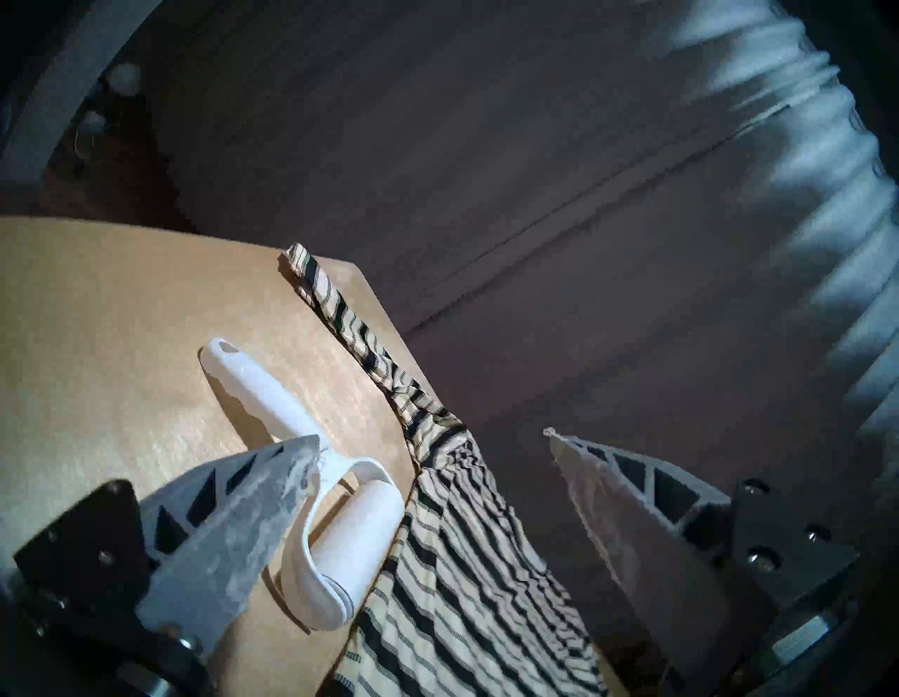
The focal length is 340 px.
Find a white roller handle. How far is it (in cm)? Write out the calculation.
Position in the image: (241, 376)
Edge pixels: (250, 414), (280, 383)
Apparent span = √((280 - 250)² + (414 - 383)²) = 43 px
Actual span ≈ 2.7 cm
Depth = focal length · actual span / apparent span = 340 · 2.7 / 43 = 21.3 cm
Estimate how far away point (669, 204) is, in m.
1.006
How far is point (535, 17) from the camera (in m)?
0.972
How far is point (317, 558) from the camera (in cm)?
18.0
